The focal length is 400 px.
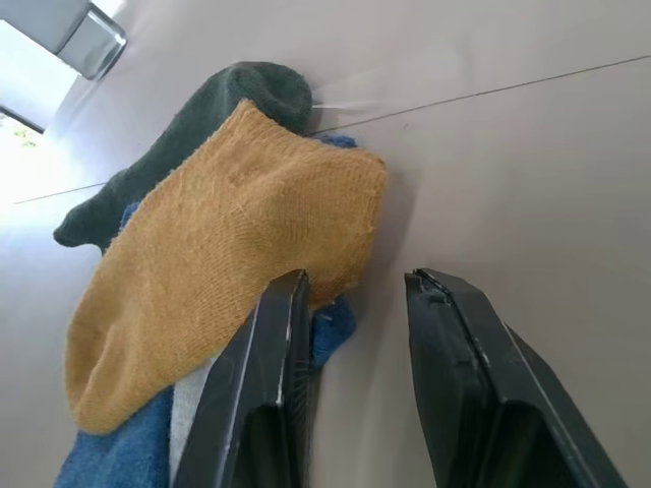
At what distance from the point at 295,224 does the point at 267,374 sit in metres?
0.05

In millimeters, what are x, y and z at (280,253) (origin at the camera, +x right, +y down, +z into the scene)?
(-11, 3, 107)

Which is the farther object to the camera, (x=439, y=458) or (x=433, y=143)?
(x=433, y=143)

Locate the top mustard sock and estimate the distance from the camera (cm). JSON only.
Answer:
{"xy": [219, 266], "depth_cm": 11.3}

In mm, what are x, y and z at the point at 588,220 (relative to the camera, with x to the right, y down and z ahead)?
(62, -6, 91)

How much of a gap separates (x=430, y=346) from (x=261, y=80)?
139 millimetres

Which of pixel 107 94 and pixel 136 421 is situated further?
pixel 107 94

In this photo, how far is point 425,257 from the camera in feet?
0.36

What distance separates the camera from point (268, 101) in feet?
0.54

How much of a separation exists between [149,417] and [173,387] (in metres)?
0.01

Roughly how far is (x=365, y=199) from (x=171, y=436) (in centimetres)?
8.7

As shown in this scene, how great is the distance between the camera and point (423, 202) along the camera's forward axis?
0.388 ft

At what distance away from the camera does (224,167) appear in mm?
135

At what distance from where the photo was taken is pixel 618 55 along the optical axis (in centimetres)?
10.3

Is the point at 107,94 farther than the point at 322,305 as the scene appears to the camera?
Yes

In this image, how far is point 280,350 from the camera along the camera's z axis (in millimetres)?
66

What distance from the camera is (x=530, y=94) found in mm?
114

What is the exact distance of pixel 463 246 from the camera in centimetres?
10.5
